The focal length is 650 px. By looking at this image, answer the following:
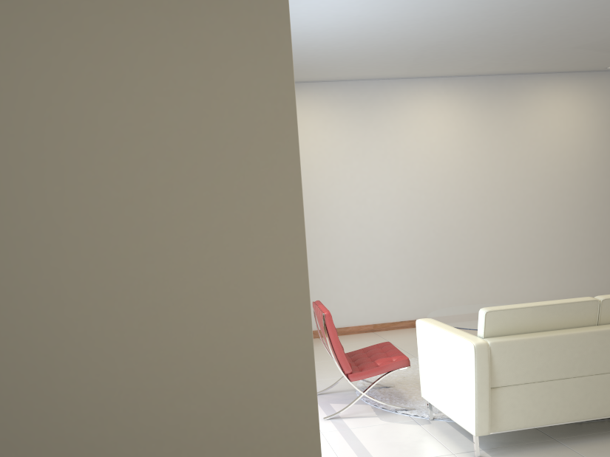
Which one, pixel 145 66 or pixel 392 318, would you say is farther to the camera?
pixel 392 318

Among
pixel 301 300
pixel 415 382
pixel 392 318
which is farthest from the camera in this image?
pixel 392 318

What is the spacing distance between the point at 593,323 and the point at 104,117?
3.40 metres

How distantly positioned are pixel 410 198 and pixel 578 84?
2.85 m

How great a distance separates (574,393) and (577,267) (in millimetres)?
5096

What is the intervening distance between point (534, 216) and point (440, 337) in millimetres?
4838

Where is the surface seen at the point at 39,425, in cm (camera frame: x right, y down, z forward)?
(-82, 61, 204)

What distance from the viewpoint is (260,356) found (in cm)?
217

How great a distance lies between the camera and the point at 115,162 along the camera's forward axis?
207cm

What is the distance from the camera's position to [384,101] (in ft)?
27.2

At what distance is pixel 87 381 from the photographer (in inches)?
81.4

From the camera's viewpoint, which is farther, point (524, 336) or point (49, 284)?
point (524, 336)

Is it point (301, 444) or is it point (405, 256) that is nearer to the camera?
point (301, 444)

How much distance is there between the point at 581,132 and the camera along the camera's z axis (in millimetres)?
8833

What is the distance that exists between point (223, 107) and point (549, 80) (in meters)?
7.65

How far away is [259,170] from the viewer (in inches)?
85.1

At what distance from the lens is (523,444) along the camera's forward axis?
169 inches

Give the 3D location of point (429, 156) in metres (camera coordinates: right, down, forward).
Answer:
(1.60, -0.93, 8.42)

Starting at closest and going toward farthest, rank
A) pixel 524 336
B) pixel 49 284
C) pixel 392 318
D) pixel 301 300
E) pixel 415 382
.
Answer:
1. pixel 49 284
2. pixel 301 300
3. pixel 524 336
4. pixel 415 382
5. pixel 392 318

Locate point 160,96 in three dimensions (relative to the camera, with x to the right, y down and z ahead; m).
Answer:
(-0.47, -0.43, 2.09)

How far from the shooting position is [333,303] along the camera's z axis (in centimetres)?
821

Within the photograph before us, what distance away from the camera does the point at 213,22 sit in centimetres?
212

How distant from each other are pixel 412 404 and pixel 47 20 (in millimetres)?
4173
